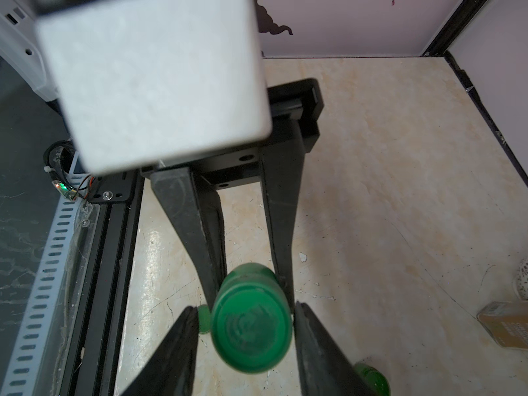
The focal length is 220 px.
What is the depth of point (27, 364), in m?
0.278
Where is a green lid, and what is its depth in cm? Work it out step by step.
Position in the image: (250, 329)
Edge pixels: (212, 318), (290, 318)
Span in the image = 290 - 212 = 78 px
True span ≈ 3.1 cm
Distance = focal length * true span / span in the image = 220 * 3.1 / 78 = 8.7 cm
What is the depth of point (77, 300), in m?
0.311
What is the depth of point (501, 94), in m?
0.484
